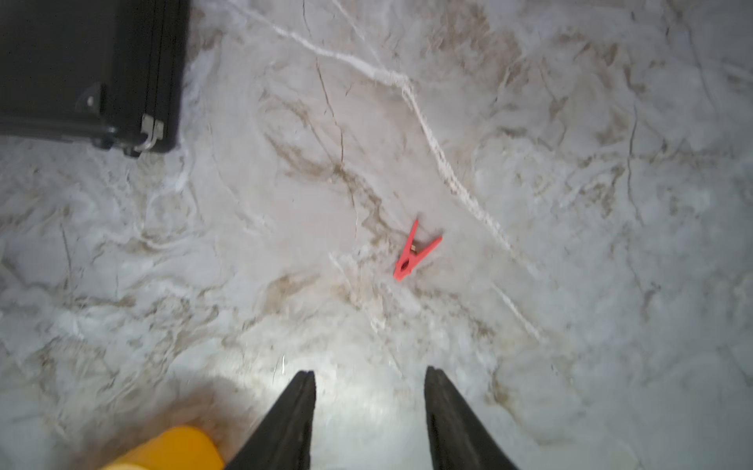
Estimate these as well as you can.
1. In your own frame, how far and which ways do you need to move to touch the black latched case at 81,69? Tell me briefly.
24.7 cm to the left, 10.4 cm up and 19.2 cm forward to get there.
